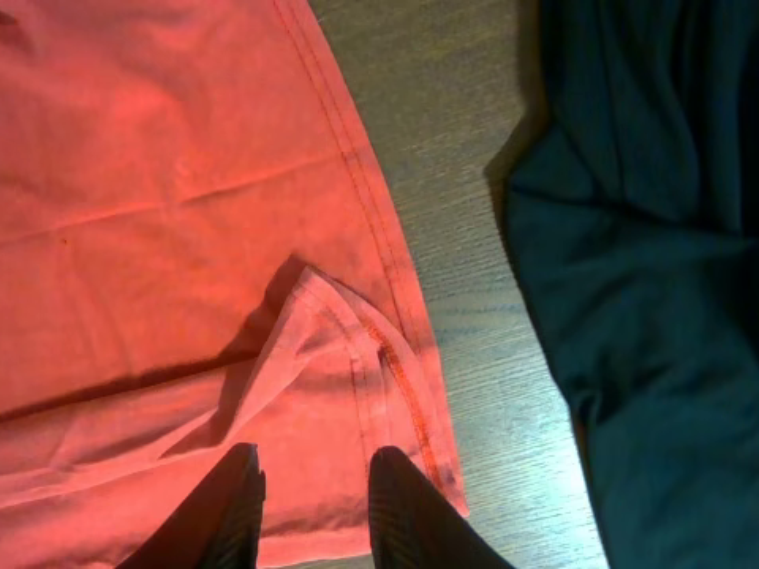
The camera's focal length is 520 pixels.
Question: For the fingers to point straight at the cloth near [94, 165], how much horizontal and vertical travel is needed?
1: 0.113m right and 0.018m up
2: 0.113m left and 0.018m up
Answer: 2

Question: How far in front of the end effector tip, along its axis, is the cloth near [94, 165]?
1: 0.097m
2: 0.190m
Answer: 2

